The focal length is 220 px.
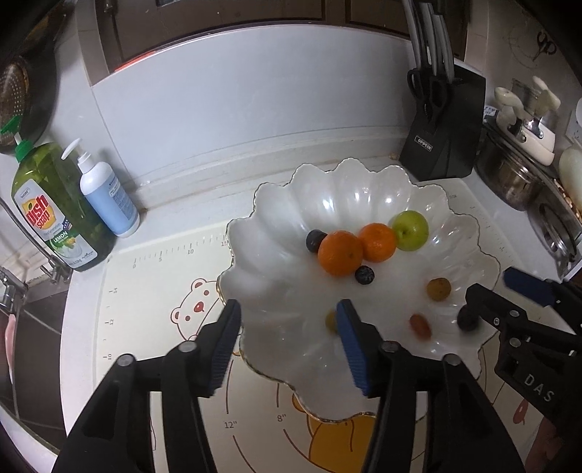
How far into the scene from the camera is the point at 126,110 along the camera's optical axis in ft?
0.699

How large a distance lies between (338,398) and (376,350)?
9.0 cm

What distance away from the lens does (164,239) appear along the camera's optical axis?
298mm

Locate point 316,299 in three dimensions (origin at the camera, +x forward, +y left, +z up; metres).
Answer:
(0.225, -0.029, -0.054)

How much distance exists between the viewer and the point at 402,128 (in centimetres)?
36.5

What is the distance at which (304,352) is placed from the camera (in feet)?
0.608

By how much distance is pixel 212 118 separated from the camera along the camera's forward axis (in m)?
0.279

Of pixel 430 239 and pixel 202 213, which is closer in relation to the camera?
pixel 430 239

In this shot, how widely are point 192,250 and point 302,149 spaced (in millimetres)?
238

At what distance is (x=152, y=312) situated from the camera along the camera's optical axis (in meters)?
0.229

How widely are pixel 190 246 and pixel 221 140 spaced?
0.564 feet

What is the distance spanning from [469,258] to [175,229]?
1.301 ft

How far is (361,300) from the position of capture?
22.1 cm

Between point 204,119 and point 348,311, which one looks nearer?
point 348,311

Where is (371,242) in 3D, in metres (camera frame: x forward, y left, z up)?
(0.225, -0.088, 0.005)

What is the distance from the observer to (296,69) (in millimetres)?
249

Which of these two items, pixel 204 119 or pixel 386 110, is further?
pixel 386 110
